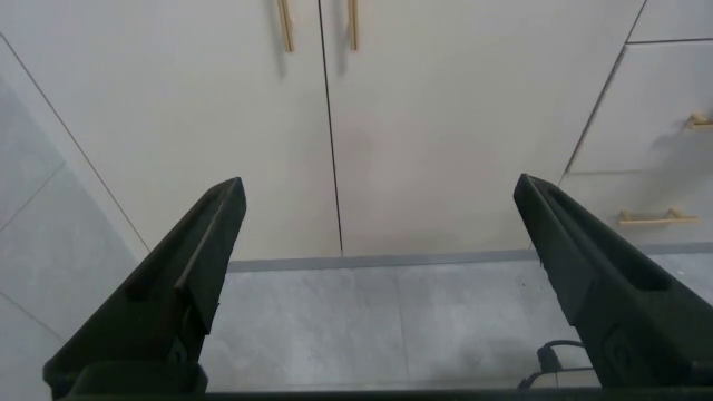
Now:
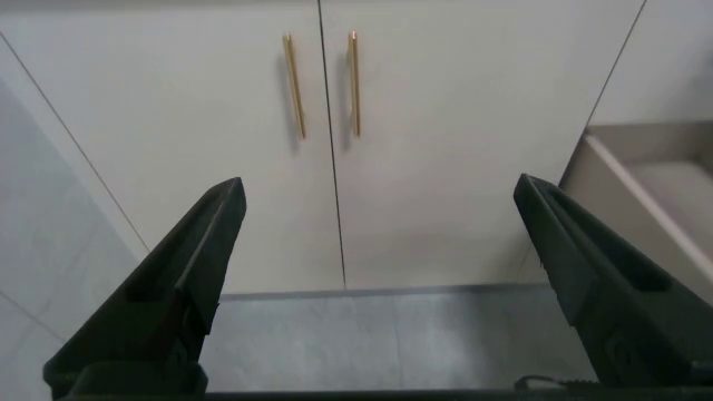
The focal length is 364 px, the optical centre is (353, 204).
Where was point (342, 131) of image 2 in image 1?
[336, 48]
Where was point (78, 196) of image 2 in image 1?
[29, 130]
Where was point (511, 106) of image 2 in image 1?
[536, 16]
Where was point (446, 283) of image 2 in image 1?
[452, 251]
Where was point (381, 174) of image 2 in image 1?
[382, 107]
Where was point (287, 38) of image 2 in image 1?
out of view
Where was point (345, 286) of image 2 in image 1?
[342, 254]
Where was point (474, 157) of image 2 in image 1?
[489, 86]
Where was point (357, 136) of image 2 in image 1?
[353, 52]
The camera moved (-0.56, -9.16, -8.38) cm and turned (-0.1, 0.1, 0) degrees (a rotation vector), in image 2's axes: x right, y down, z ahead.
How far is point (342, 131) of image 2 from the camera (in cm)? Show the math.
Match in image 1: (336, 48)
Lens distortion: small
Without the rotation = (336, 48) rotated by (0.1, -0.1, 0) degrees = (335, 47)
Shift in y = 47 - 131 = -84 px
Pixels from centre = 47 - 204 = -157 px
Depth = (focal length * move down - pixels from centre * move ahead) / shift = (364 * (-9.16) - (-157) * (-8.38)) / (-84) = (-3334.24 - 1315.66) / (-84) = -4649.9 / (-84) = 55.4 cm
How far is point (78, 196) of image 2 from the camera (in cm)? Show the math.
Match in image 1: (29, 130)
Lens distortion: small
Without the rotation = (29, 130) rotated by (0.1, -0.1, 0) degrees = (28, 129)
Shift in y = 129 - 196 = -67 px
Pixels from centre = 129 - 204 = -75 px
Depth = (focal length * move down - pixels from centre * move ahead) / shift = (364 * (-9.16) - (-75) * (-8.38)) / (-67) = (-3334.24 - 628.5) / (-67) = -3962.74 / (-67) = 59.1 cm
